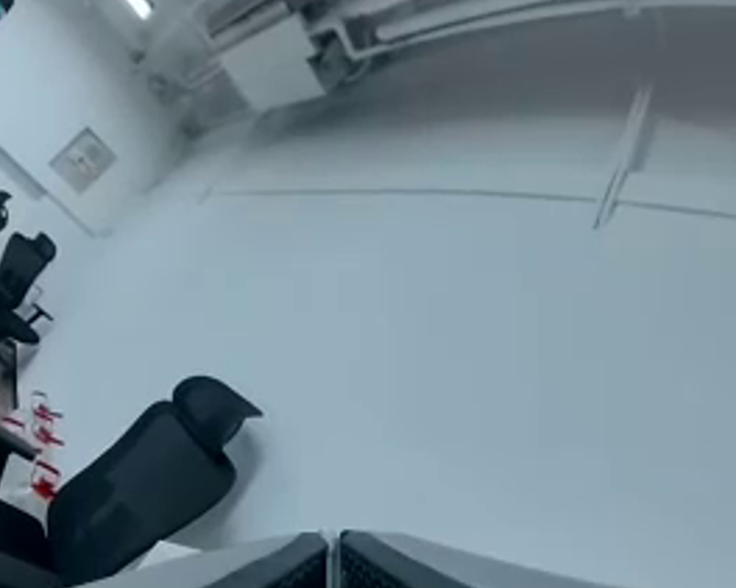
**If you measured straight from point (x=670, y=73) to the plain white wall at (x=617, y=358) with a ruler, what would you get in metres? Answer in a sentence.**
The vector from point (x=670, y=73) to the plain white wall at (x=617, y=358) has a length of 1.32 m.

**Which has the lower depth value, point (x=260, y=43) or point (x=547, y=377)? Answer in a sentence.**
Of point (x=260, y=43) and point (x=547, y=377), nearest the camera position is point (x=547, y=377).

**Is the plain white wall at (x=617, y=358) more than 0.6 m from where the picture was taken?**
Yes

